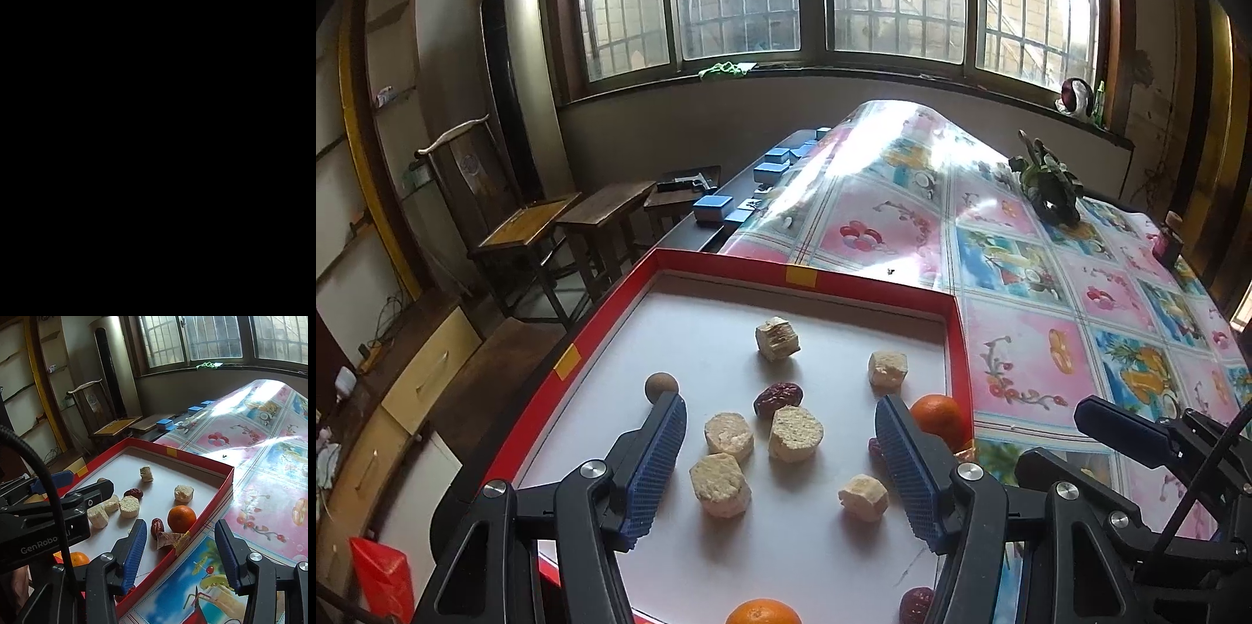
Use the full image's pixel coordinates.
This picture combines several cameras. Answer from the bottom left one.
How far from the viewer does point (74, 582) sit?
0.197ft

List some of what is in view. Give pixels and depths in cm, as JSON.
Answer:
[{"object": "flowered tablecloth", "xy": [301, 494], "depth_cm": 18.7}]

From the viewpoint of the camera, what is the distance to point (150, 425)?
4.681 ft

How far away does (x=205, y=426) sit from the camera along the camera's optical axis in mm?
385

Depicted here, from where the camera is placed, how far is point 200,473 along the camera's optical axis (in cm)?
28.4

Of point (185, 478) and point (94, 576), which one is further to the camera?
point (185, 478)

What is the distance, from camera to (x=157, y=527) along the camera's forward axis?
0.636 ft

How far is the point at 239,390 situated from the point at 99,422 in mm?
1527

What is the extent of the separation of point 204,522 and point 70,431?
1.98 meters

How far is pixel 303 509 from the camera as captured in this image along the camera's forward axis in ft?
0.55

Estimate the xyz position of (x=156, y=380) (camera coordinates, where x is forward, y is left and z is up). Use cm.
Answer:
(173.6, -0.2, 100.1)

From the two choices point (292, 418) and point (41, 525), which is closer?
point (41, 525)

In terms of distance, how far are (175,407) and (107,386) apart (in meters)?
0.81

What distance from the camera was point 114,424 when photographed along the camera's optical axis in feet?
5.63

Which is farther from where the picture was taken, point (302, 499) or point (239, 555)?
point (302, 499)

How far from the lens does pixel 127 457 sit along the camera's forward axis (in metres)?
0.39

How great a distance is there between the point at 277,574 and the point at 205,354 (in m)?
1.87

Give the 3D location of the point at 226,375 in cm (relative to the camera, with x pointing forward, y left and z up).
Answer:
(117.9, -56.7, 80.2)
